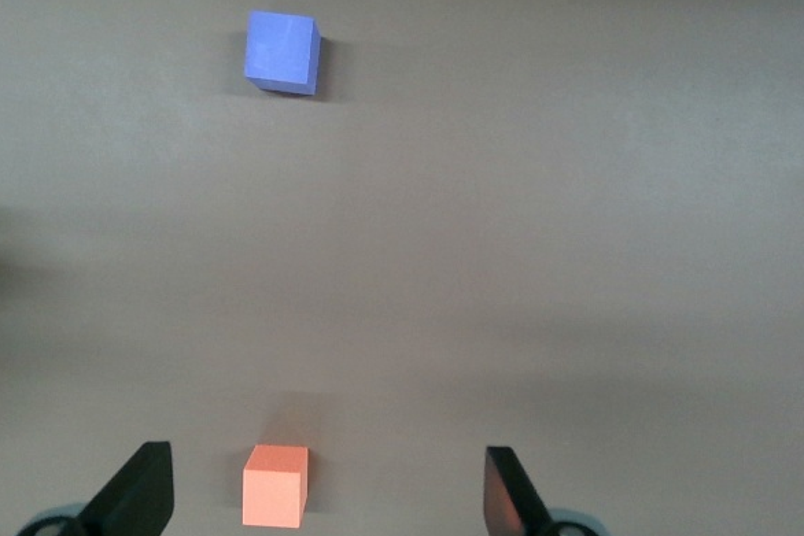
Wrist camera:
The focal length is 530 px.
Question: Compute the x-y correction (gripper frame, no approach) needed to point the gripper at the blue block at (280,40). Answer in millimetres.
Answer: Left by 67 millimetres, then up by 226 millimetres.

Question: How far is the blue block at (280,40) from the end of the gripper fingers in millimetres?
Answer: Approximately 426 millimetres.

